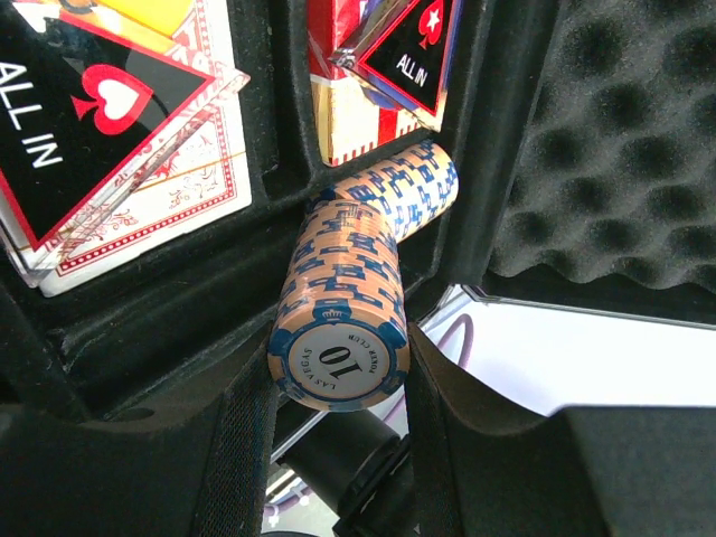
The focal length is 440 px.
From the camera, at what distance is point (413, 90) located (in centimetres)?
16.2

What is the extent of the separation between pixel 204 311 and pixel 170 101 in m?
0.091

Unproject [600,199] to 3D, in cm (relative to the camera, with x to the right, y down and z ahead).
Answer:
(13.6, -4.2, 24.8)

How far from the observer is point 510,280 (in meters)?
0.285

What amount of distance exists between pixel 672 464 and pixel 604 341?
1.609 ft

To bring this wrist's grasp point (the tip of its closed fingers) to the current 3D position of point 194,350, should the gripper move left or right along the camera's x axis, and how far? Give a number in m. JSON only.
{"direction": "left", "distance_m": 0.056}

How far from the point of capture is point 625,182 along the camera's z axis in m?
0.239

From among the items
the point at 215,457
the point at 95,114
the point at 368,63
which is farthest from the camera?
the point at 368,63

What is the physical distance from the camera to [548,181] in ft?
0.799

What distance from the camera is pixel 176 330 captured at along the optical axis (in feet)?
0.532

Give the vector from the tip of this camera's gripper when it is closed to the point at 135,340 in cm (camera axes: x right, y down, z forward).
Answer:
(-7.2, 0.5, 0.3)

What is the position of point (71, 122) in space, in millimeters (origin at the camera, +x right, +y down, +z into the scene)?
(-58, -30, 87)

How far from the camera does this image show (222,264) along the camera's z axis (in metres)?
0.175

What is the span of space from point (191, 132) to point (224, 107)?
17mm

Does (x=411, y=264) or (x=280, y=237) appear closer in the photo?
(x=280, y=237)

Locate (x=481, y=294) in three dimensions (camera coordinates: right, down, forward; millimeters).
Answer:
(77, 13, 281)

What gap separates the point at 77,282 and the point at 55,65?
2.17 inches

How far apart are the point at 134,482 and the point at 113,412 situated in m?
0.109

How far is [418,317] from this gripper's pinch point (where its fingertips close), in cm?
12.0

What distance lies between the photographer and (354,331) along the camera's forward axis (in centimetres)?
11.3

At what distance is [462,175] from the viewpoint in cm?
22.1

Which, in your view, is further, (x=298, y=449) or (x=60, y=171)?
(x=298, y=449)

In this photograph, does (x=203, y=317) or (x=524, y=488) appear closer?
(x=524, y=488)

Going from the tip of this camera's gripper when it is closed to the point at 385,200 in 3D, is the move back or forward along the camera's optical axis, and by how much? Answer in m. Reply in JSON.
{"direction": "forward", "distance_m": 0.035}

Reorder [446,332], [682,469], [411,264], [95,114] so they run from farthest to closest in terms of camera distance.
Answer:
1. [446,332]
2. [411,264]
3. [95,114]
4. [682,469]

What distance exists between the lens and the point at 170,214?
125 mm

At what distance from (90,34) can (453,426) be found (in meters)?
0.094
